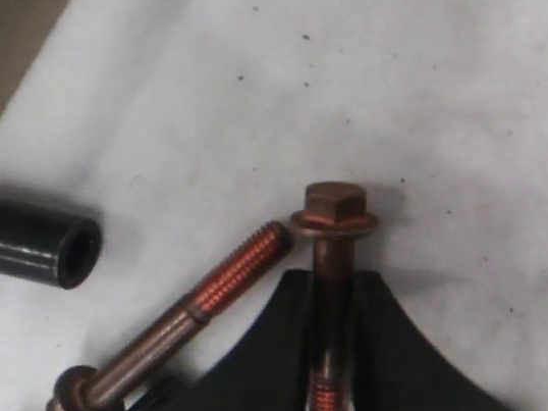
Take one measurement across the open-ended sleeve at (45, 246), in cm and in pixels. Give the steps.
True size ≈ 1.8 cm
Edges: (38, 281), (54, 207)
Size in pixels = sqrt((54 - 38)^2 + (281 - 207)^2) = 76 px
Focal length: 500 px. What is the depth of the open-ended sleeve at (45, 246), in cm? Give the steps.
Depth = focal length * true size / size in pixels = 500 * 1.8 / 76 = 11.8 cm
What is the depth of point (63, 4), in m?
0.126
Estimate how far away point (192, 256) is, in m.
0.131
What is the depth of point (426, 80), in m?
0.120
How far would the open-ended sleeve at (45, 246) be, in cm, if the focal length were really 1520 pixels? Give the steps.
Depth = focal length * true size / size in pixels = 1520 * 1.8 / 76 = 36.0 cm
